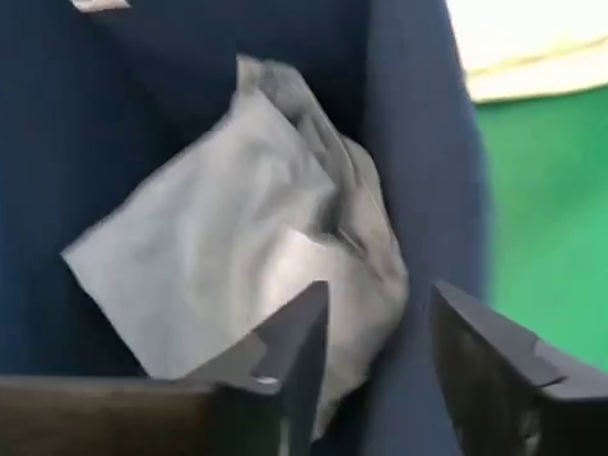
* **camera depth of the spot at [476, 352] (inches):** 3
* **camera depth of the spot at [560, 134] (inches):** 16
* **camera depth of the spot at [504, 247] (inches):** 15
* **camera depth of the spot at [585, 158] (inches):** 16
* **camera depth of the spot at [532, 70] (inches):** 16
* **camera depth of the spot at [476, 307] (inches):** 3
